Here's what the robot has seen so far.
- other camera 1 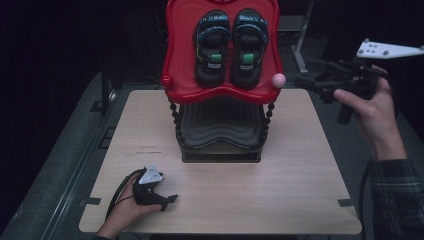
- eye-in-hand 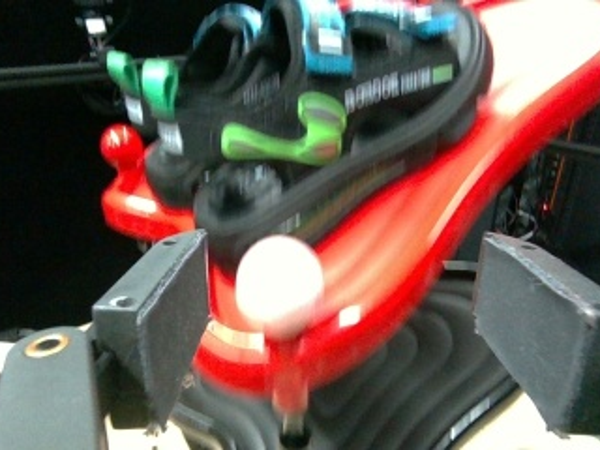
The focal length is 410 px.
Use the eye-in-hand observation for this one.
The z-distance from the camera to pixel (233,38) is 23.3 cm.
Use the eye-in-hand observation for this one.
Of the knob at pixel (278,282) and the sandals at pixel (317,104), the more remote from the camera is the sandals.
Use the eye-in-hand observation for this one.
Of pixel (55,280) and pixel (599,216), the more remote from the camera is pixel (599,216).
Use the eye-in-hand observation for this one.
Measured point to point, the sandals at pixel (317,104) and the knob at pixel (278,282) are 7.8 cm apart.
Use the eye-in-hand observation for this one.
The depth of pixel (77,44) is 102.5 cm.
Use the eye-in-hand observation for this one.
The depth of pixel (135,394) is 7.1 cm.
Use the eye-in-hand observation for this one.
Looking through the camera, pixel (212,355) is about 16.7 cm away.
